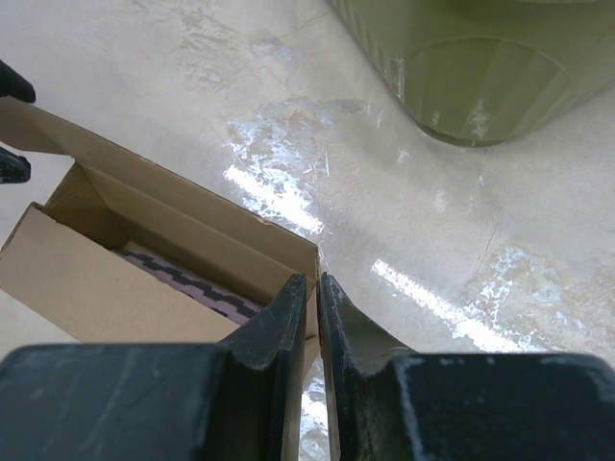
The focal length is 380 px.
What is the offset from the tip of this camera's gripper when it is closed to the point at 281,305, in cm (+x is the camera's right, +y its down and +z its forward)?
(-0.8, 0.2, -4.2)

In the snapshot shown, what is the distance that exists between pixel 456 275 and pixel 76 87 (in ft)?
1.239

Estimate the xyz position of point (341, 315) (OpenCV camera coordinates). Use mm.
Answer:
(7, 21, 99)

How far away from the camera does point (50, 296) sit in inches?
7.96

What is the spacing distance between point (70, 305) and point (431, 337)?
0.217m

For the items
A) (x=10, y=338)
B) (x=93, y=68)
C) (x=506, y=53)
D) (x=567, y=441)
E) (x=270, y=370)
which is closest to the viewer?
(x=567, y=441)

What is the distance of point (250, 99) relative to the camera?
319mm

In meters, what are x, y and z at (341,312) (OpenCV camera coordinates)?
(0.007, 0.020, 0.101)

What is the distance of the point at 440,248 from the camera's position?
26.5cm

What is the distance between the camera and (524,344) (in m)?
0.242

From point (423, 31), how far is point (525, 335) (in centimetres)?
19.4

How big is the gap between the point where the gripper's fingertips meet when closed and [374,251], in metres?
0.131

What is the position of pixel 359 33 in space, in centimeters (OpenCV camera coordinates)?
(3.2, -14.7, 27.1)

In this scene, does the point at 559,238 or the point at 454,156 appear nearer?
the point at 559,238

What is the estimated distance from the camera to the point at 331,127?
0.985 feet

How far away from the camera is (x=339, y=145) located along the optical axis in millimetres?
296

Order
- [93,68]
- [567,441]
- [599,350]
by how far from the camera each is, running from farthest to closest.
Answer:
[93,68]
[599,350]
[567,441]

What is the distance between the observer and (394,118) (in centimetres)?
29.3

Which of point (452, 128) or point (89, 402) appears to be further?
point (452, 128)

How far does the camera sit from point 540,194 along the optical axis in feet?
0.859

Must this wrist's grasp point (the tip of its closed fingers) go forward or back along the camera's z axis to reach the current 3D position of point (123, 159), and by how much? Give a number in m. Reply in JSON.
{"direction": "forward", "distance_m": 0.032}

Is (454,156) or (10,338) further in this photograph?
(10,338)

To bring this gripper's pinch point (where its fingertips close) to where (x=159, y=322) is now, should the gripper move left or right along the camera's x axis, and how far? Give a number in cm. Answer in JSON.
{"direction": "left", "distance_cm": 7.6}

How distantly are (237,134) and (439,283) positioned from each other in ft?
0.647

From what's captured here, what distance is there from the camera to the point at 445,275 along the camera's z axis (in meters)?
0.260

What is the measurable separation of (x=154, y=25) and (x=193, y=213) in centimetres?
26.6

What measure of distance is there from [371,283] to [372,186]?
0.072m
